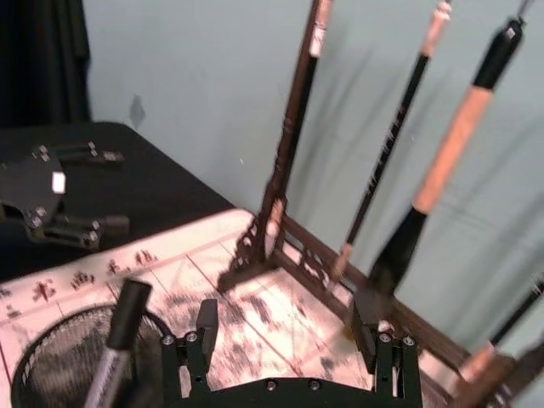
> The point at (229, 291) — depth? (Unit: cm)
39.3 centimetres.
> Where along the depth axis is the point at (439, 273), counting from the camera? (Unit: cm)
36.0 centimetres.
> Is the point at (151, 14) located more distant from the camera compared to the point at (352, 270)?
Yep.
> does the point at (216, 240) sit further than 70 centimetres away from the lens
Nope.
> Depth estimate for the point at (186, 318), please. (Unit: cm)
35.0 centimetres.
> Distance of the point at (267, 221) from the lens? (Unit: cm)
35.4 centimetres.
